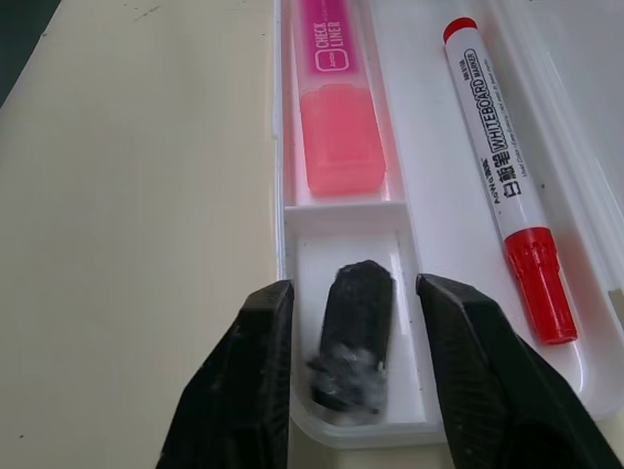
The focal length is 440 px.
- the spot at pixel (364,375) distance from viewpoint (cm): 11
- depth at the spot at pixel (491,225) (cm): 14
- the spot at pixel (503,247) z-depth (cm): 13
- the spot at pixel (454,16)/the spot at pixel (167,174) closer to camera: spot at pixel (167,174)
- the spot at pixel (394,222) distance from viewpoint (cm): 14
